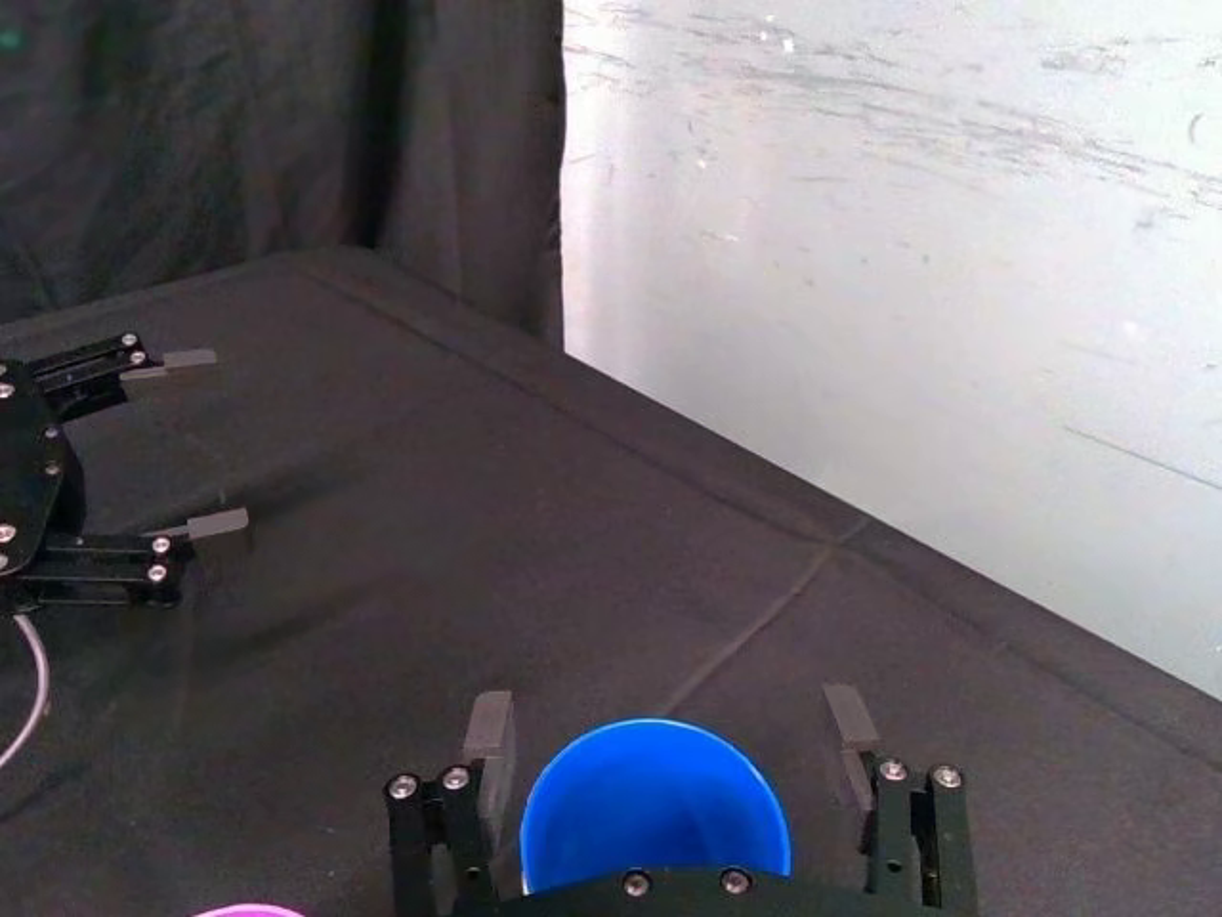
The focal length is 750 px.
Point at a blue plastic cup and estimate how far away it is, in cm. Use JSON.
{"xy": [642, 793], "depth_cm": 21.4}
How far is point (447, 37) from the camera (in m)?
0.682
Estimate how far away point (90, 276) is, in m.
0.611
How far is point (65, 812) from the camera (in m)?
0.275
